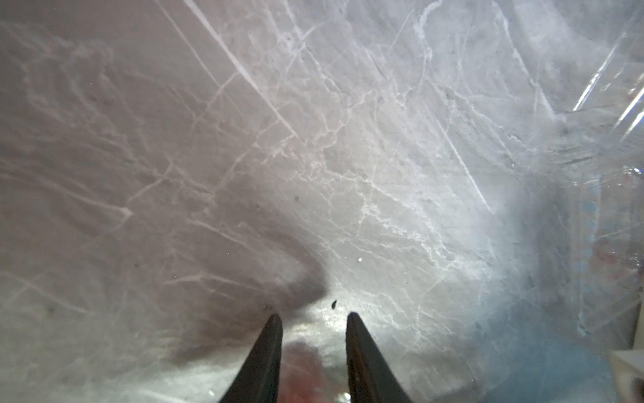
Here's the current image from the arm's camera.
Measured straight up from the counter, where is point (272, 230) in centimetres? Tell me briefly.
Its height is 0.0 cm.

